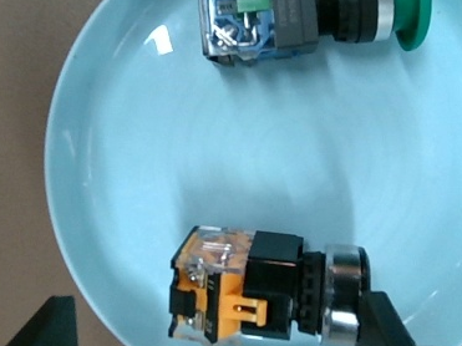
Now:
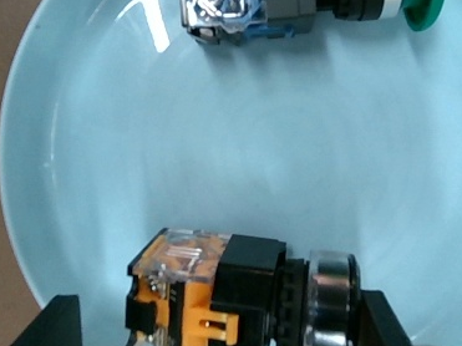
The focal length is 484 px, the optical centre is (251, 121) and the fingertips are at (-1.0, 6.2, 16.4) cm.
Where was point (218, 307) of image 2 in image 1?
[249, 294]
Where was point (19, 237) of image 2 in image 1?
[64, 236]
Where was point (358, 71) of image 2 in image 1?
[356, 86]
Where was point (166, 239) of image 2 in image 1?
[199, 236]
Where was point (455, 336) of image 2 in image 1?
[447, 314]
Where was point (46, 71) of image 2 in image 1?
[83, 94]
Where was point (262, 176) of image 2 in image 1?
[274, 179]
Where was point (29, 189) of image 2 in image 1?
[71, 195]
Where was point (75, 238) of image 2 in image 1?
[111, 236]
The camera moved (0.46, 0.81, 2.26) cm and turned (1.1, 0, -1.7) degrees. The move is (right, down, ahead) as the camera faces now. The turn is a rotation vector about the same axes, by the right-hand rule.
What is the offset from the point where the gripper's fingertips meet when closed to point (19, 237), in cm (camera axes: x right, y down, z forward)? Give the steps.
Match in image 1: (64, 236)
Lens distortion: small
Without the rotation = (64, 236) rotated by (-1.1, 0, 1.7) degrees = (60, 240)
Parallax in x = 60 - 19 = 41 px
Pixels from centre = 60 - 251 = -191 px
Depth = (focal length * move right - pixels from centre * move ahead) / parallax = (484 * 0.46 - (-191) * 2.26) / 41 = (222.64 - (-431.66)) / 41 = 654.3 / 41 = 16.0 cm
Right of the camera = (x - centre x) * depth / focal length = (19 - 251) * 16.0 / 484 = -7.7 cm
Down from the camera = (y - centre y) * depth / focal length = (237 - 121) * 16.0 / 484 = 3.8 cm
Offset = (right, down, depth) - fingertips = (-7.7, 3.8, 16.0) - (-1.0, 6.2, 16.4) = (-6.7, -2.4, -0.4) cm
Between the fingers? no
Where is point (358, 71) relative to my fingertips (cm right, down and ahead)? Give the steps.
Match in image 1: (356, 86)
Lens distortion: small
Without the rotation = (356, 86) rotated by (-1.1, 0, 1.7) degrees = (357, 98)
Parallax in y = 98 - 71 = 27 px
Pixels from centre = 98 - 121 = -23 px
Depth = (focal length * move down - pixels from centre * move ahead) / parallax = (484 * 0.81 - (-23) * 2.26) / 27 = (392.04 - (-51.98)) / 27 = 444.02 / 27 = 16.4 cm
Right of the camera = (x - centre x) * depth / focal length = (358 - 251) * 16.4 / 484 = 3.6 cm
Down from the camera = (y - centre y) * depth / focal length = (71 - 121) * 16.4 / 484 = -1.7 cm
Offset = (right, down, depth) - fingertips = (3.6, -1.7, 16.4) - (-1.0, 6.2, 16.4) = (4.6, -7.9, 0.0) cm
Between the fingers? no
